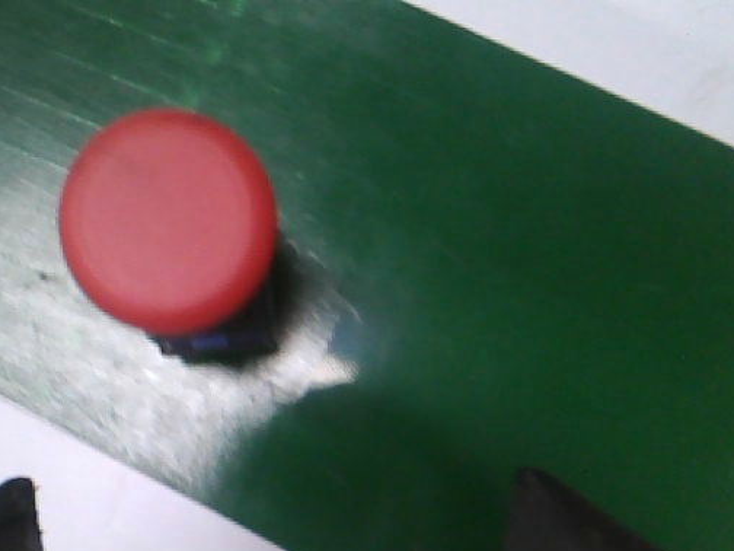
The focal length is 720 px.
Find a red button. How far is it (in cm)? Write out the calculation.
Pixel: (168, 207)
Opposite edges: (168, 110), (168, 334)
Size in the image = 334 - 110 = 224 px
Actual size ≈ 3.7 cm
Distance from the camera = focal length · actual size / size in the image = 720 · 3.7 / 224 = 11.9 cm
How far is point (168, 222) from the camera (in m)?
0.12
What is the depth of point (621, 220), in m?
0.19
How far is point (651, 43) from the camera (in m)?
0.27
